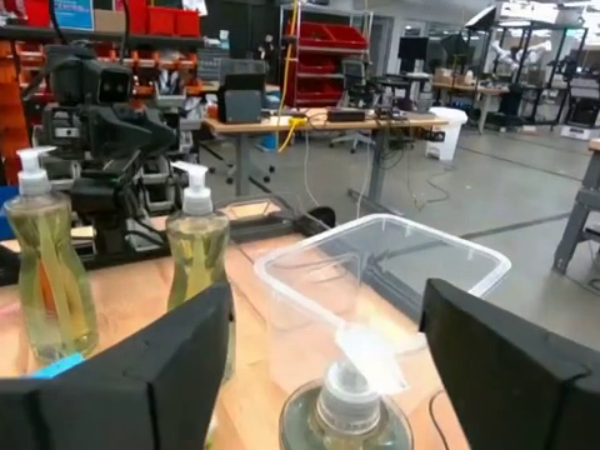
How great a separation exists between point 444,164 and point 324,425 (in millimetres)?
5121

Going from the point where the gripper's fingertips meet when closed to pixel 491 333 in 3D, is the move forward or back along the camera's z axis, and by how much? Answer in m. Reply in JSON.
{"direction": "back", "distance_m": 0.034}

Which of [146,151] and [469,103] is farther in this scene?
[469,103]

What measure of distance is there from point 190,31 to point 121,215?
1800 millimetres

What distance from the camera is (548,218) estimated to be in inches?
136.06

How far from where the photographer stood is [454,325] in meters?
0.089

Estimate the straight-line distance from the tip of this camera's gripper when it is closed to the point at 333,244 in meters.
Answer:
0.400

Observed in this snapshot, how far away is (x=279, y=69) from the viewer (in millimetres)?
4931

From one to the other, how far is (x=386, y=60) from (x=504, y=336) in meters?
6.151

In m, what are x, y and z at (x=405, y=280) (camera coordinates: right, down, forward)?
(0.144, 0.076, 0.557)

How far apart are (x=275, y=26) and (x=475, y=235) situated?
3523 mm

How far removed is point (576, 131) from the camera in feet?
18.889

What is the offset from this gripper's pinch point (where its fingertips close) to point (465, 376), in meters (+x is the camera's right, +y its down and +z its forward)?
(0.028, 0.013, -0.024)

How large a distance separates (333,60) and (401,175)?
193.4cm

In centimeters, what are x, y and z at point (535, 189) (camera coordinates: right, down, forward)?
(243.2, -36.8, 423.9)

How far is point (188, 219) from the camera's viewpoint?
381 millimetres

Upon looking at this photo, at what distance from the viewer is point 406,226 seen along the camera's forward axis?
540 mm

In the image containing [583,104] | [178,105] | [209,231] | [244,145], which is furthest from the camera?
[583,104]

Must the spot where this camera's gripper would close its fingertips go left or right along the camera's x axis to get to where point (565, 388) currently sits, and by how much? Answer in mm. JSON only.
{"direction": "right", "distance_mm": 32}

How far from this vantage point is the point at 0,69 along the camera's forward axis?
2097mm

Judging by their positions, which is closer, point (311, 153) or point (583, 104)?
point (311, 153)

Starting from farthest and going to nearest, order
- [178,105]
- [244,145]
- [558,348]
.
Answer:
[244,145] > [178,105] > [558,348]

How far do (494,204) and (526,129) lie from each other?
3328 millimetres

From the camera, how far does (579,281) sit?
2.499m

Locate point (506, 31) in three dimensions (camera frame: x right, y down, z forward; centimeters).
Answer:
(289.4, -270.6, 573.1)

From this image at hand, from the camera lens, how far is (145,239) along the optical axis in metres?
0.719

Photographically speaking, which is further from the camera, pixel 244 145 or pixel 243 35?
pixel 243 35
